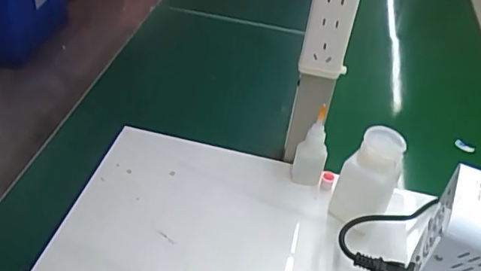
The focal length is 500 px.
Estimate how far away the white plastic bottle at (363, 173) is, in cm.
54.6
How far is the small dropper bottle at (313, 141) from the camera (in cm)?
58.8
